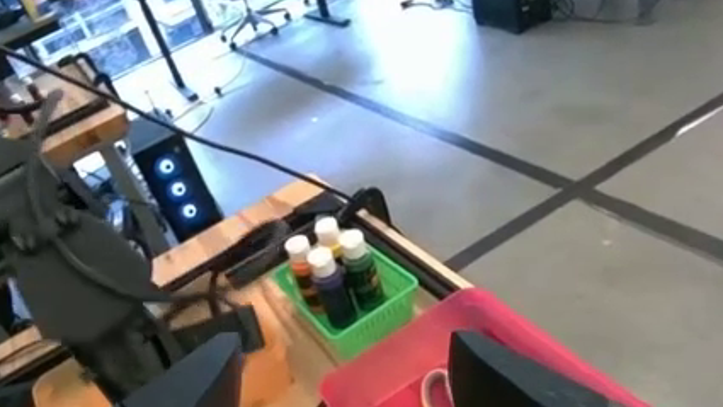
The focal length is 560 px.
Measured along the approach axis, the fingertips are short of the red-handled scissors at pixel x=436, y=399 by 13.9 inches.
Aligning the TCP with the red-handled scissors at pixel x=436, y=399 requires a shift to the right.
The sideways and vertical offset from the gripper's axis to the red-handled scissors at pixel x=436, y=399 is 4.5 inches right and 9.7 inches down.
